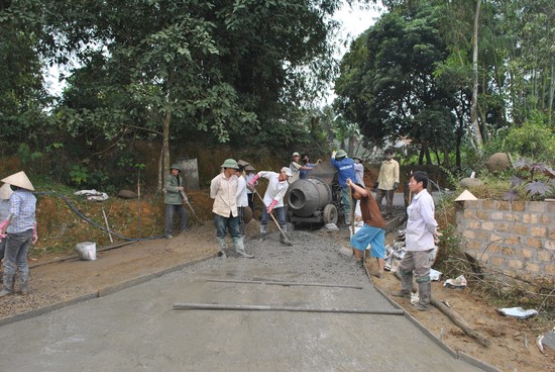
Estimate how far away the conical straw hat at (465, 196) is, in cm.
689.8
